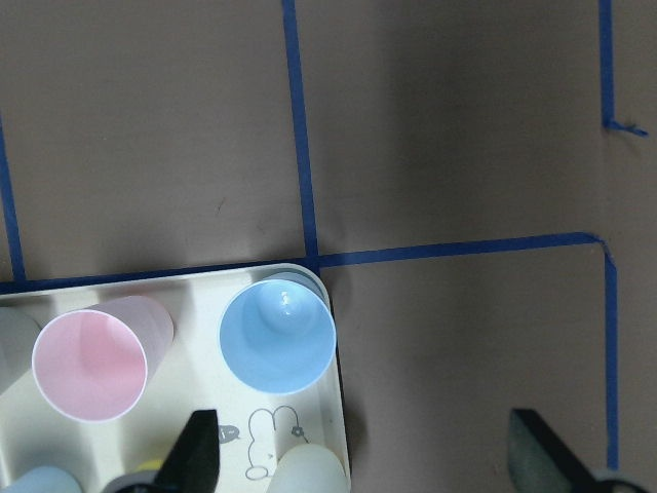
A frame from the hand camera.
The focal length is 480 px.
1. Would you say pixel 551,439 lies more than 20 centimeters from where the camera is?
no
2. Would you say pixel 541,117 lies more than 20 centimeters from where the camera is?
yes
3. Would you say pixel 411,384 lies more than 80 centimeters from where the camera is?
no
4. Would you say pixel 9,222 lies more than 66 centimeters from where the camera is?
no
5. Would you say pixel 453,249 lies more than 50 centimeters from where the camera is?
no
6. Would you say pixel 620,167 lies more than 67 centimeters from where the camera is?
no
